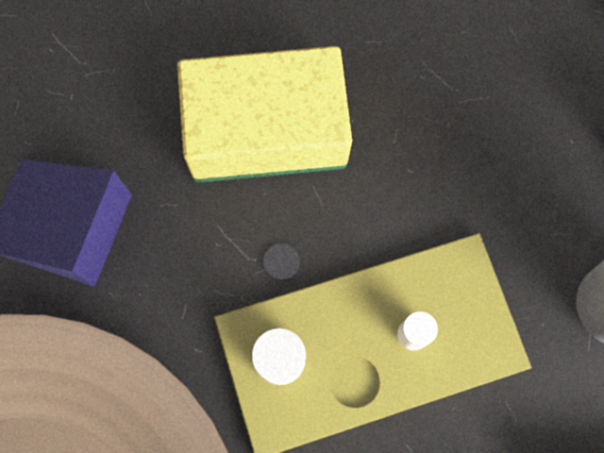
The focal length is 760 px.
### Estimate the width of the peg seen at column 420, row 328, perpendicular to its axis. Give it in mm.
16mm

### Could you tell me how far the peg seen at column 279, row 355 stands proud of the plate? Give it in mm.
23mm

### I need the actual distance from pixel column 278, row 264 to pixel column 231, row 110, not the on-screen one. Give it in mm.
87mm

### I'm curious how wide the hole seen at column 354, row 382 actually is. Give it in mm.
26mm

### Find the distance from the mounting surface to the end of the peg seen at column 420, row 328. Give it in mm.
25mm

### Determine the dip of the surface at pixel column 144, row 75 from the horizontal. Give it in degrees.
0 degrees

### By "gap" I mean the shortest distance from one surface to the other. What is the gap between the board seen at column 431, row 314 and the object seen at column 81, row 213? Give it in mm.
69mm

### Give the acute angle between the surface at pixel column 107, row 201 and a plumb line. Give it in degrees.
0 degrees

